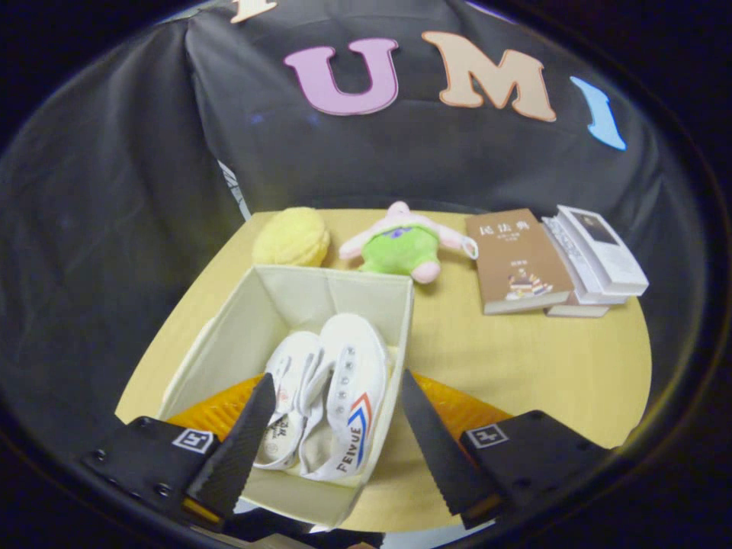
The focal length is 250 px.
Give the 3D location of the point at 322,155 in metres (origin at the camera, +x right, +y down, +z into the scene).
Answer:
(-0.116, -0.399, 0.644)

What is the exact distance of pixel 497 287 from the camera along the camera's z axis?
381mm

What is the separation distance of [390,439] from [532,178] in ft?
2.557

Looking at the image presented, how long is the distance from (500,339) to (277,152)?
2.587 ft

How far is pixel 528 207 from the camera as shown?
62.5 centimetres

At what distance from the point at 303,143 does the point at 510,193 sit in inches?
24.46

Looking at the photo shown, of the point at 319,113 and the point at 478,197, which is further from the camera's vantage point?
the point at 478,197

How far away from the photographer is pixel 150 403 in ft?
0.965

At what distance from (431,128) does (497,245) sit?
38.6 cm

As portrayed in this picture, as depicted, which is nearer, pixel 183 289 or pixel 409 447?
pixel 409 447

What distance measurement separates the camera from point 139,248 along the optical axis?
0.493m

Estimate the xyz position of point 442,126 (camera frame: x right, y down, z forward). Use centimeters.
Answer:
(20.9, -43.9, 52.1)

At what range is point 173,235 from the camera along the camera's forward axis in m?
0.605

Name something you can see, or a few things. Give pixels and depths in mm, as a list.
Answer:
- brown book (518, 261): 402 mm
- cream fabric storage box (245, 319): 276 mm
- yellow plush ball (291, 237): 451 mm

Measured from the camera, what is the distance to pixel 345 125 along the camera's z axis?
56.3cm

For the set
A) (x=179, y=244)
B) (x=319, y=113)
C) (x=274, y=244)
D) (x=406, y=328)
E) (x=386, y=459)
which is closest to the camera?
(x=406, y=328)

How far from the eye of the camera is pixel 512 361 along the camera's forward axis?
323mm

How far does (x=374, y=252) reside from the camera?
1.346 ft
